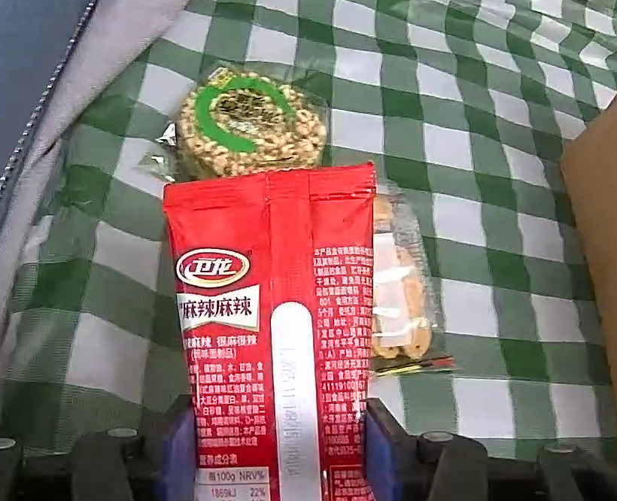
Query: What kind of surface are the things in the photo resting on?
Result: They are resting on a green and white checked cloth.
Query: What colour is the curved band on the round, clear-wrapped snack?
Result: Green
Query: Estimate the distance that separates the red spicy-snack packet at 273,345 and the spot at pixel 439,135. I need it in cm. Answer in a sentence.
Result: The vector from the red spicy-snack packet at 273,345 to the spot at pixel 439,135 has a length of 26.0 centimeters.
Query: Is the red spicy-snack packet at 273,345 nearer the camera than the spot at pixel 439,135, or is it the reverse? Answer in a sentence.
Result: Measured from the camera, the closer of the red spicy-snack packet at 273,345 and the spot at pixel 439,135 is the red spicy-snack packet at 273,345.
Query: Work out how far the spot at pixel 347,434 is from the camera's viewpoint. I need it in cm. Answer in a sentence.
Result: Looking through the camera, the spot at pixel 347,434 is about 13.5 centimeters away.
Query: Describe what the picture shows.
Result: A gripper is at a red snack packet with Chinese text, with two clear-wrapped snacks behind it on a green and white checked cloth.
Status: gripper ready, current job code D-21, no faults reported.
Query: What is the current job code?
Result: D-21
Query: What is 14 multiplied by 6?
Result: 84
